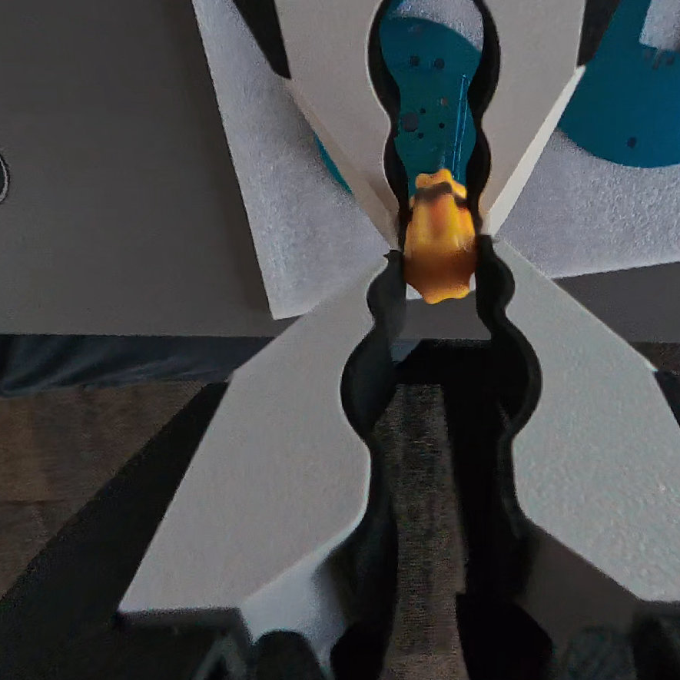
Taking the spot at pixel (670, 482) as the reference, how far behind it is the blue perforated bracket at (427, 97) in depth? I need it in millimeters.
About 179 mm
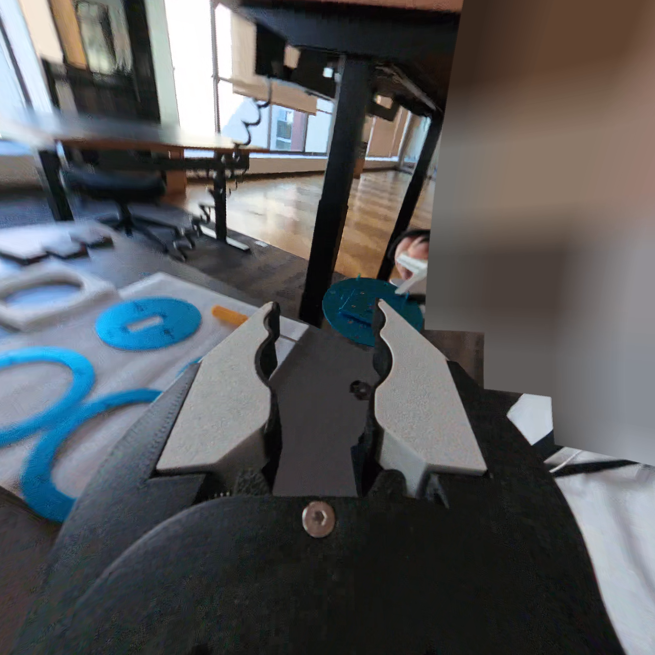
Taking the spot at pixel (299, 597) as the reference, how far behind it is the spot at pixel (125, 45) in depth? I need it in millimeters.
About 2391 mm
